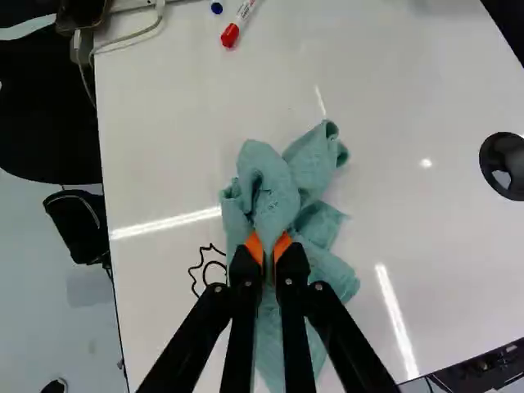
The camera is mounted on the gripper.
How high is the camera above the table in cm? ~23.1 centimeters
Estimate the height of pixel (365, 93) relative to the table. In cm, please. ~0.0 centimeters
